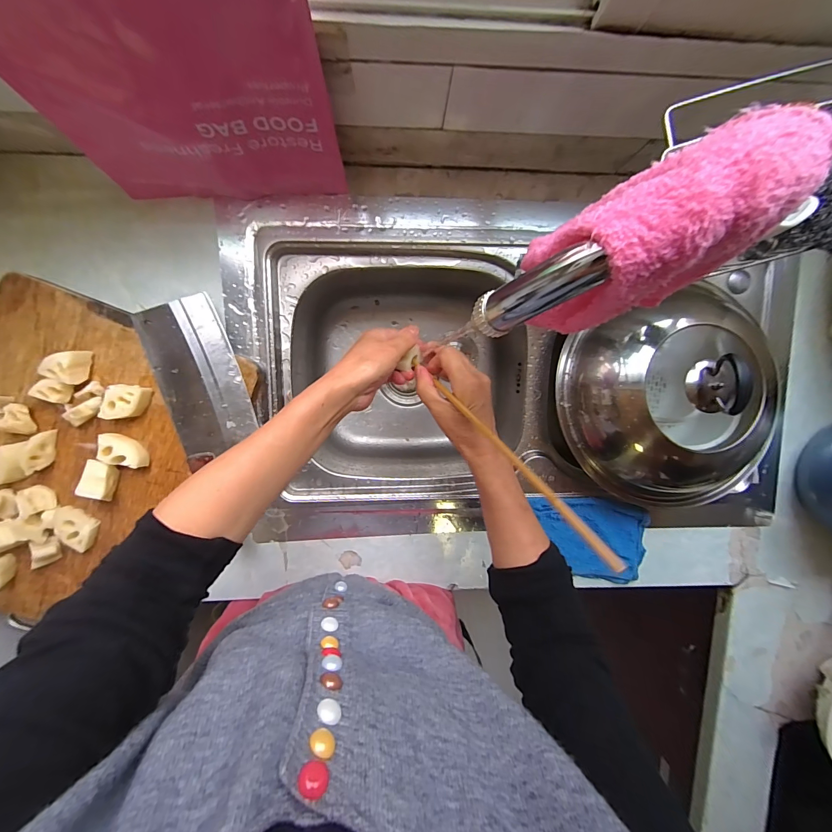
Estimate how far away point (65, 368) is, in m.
0.408
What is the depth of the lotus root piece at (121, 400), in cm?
43.4
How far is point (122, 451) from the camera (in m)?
0.428
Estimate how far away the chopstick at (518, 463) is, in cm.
34.6
